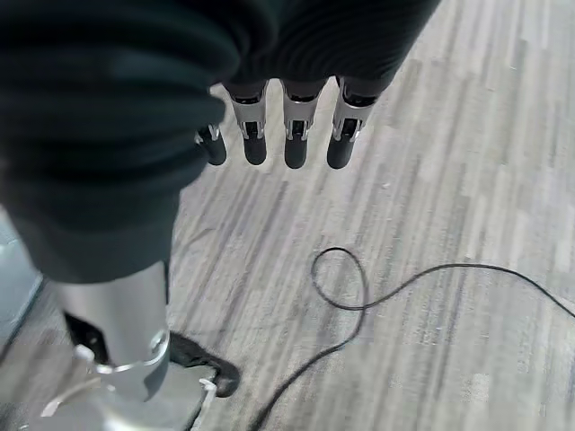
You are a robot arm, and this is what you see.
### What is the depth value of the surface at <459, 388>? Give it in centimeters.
Roughly 52.9 cm.

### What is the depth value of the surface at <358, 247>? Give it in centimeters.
Roughly 57.5 cm.

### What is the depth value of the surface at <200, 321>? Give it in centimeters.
Roughly 52.1 cm.

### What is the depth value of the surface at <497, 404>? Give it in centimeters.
Roughly 52.6 cm.

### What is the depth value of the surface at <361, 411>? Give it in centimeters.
Roughly 51.1 cm.

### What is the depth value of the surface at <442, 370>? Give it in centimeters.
Roughly 53.4 cm.

